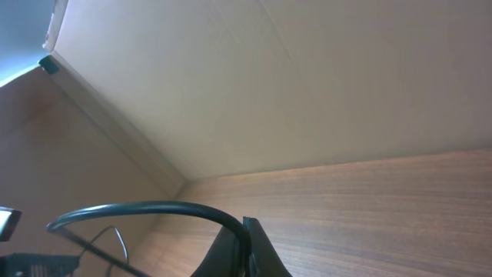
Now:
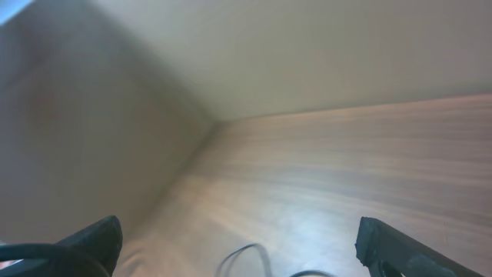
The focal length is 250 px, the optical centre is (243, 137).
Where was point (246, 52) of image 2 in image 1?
[209, 122]
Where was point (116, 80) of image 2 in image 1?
[90, 143]
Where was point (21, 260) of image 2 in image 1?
on the gripper
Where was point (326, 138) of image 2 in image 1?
[277, 194]
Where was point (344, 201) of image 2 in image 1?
[289, 250]
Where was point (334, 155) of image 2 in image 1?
[283, 209]
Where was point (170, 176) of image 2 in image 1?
[137, 236]
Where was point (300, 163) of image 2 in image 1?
[256, 218]
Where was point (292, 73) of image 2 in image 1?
[248, 140]
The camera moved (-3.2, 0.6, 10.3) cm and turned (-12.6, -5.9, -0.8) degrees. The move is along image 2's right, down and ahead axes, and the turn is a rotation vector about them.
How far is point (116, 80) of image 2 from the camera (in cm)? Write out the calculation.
Match in image 1: (90, 143)
Lens distortion: small
Corrected for the turn = (90, 143) rotated by (12.6, 5.9, 0.8) degrees = (121, 87)
Shift in y = 87 - 80 = 7 px, too small to triangulate
Estimated depth ≈ 90.8 cm
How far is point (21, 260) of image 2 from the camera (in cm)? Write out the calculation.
Match in image 1: it moves with the camera, so can't triangulate
Estimated depth ≈ 5.9 cm
